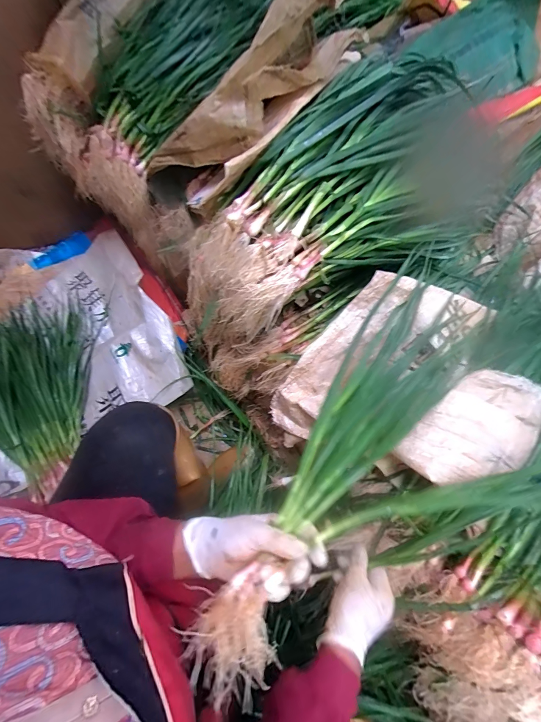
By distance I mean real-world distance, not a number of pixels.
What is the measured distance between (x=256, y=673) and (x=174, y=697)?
105mm

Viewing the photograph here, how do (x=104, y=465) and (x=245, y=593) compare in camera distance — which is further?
(x=104, y=465)

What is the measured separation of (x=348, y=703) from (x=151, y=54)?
39.81 inches

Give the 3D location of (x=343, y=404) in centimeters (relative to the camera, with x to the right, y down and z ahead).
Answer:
(10.4, 6.1, 43.6)

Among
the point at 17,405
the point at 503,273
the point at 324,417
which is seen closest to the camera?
the point at 324,417

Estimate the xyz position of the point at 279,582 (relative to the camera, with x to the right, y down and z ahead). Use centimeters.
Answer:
(0.9, 21.9, 30.5)

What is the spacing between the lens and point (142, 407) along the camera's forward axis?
1.348ft

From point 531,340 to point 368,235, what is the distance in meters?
0.34

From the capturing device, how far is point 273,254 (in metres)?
0.48

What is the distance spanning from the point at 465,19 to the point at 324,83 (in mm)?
661

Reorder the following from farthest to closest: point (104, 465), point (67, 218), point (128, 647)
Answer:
1. point (67, 218)
2. point (104, 465)
3. point (128, 647)

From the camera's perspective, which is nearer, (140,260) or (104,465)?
(104,465)

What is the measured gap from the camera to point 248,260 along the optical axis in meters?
0.49

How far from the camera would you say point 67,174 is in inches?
29.88

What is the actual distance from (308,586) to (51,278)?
1028 mm

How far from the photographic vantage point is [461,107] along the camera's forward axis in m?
0.55

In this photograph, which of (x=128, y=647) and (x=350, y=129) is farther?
(x=350, y=129)

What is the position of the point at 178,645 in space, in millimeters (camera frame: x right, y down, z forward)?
(-87, 268, 290)

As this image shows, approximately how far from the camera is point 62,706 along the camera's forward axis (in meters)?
0.18

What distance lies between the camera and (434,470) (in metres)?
0.43

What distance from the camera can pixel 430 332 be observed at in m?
0.54

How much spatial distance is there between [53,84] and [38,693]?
0.93m

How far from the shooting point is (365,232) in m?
0.50
